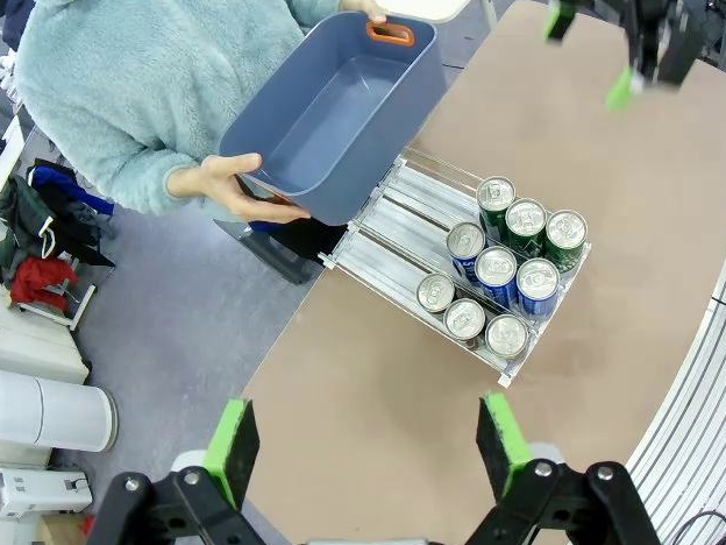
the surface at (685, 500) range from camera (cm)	50
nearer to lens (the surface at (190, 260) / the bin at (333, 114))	bin at (333, 114)
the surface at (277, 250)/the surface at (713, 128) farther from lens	surface at (277, 250)
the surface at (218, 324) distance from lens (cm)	193
